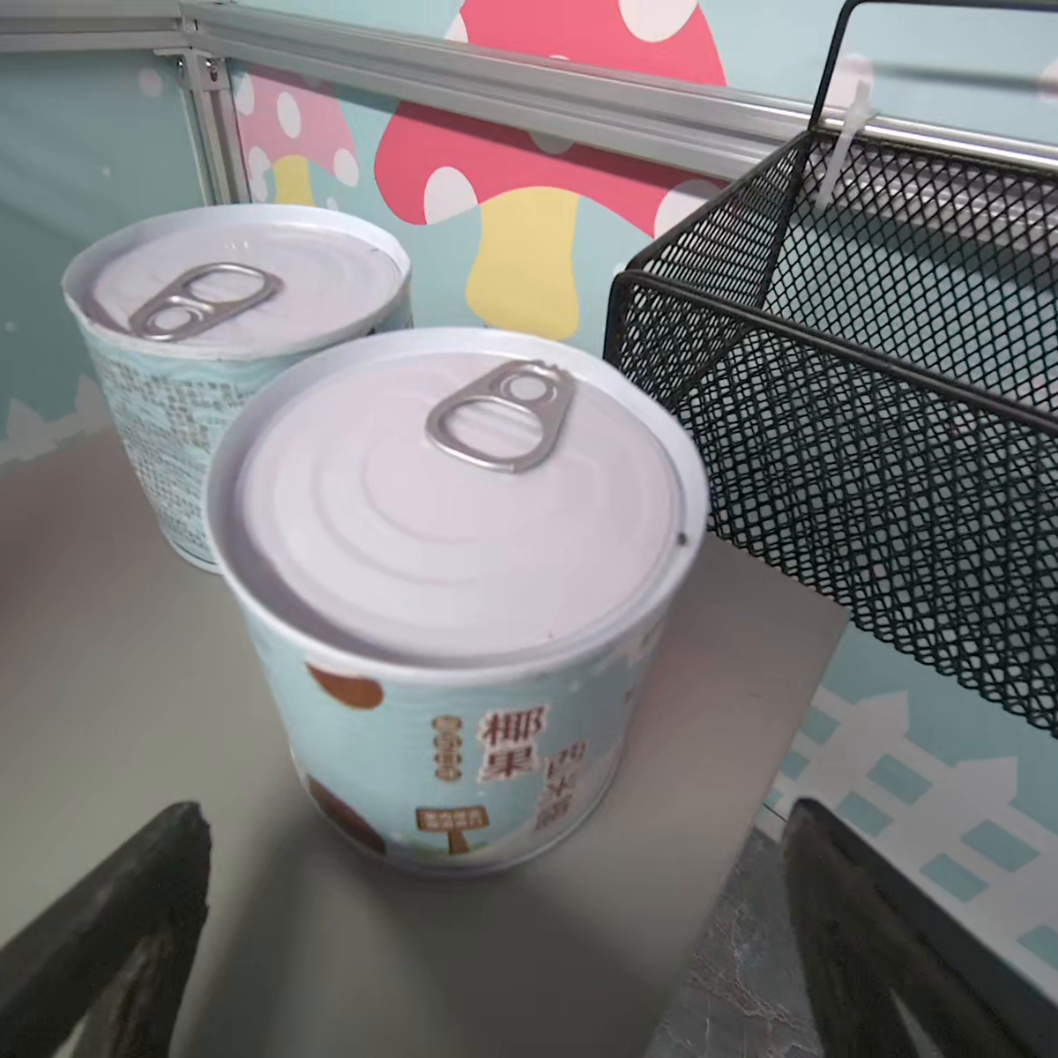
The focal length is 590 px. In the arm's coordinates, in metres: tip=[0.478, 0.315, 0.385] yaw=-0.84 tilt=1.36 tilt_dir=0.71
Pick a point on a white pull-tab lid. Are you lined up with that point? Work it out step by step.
White pull-tab lid: at (464, 541)
Spot straight below the gripper: (487, 843)
Offset right in the image ≈ -0.006 m
Offset up in the image ≈ 0.020 m
Image right, in the arm's axes = (cos(yaw), sin(yaw)) = (cos(-0.84), sin(-0.84)) = (0.667, -0.745)
Image up, in the arm's axes = (-sin(yaw), cos(yaw)) = (0.745, 0.667)
Move = offset right * image right + offset up * image up = -0.006 * (0.667, -0.745) + 0.020 * (0.745, 0.667) = (0.011, 0.018) m
Goal = tip + move = (0.478, 0.315) + (0.011, 0.018) = (0.489, 0.333) m
Length of the move = sqrt(0.011^2 + 0.018^2) = 0.021 m
Lined up (within 0.02 m)? 0.021 >= 0.02, so no
